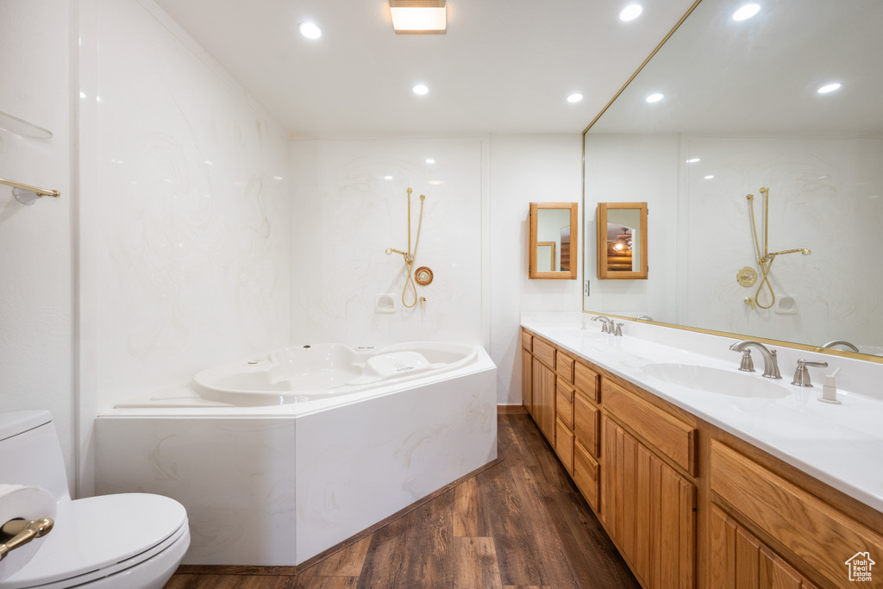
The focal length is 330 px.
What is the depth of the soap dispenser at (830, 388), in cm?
87.5
